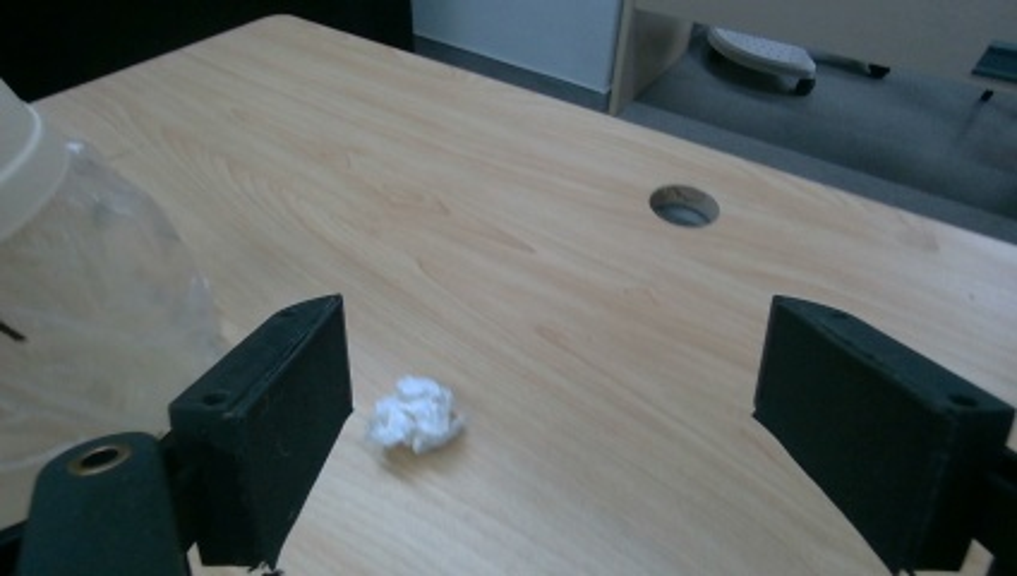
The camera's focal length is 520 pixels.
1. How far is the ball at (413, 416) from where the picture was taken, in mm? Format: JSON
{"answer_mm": 232}
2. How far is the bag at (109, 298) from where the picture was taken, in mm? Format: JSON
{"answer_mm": 204}
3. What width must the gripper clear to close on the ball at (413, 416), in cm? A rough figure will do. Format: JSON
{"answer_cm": 4}
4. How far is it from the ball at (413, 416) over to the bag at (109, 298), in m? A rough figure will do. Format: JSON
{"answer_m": 0.13}
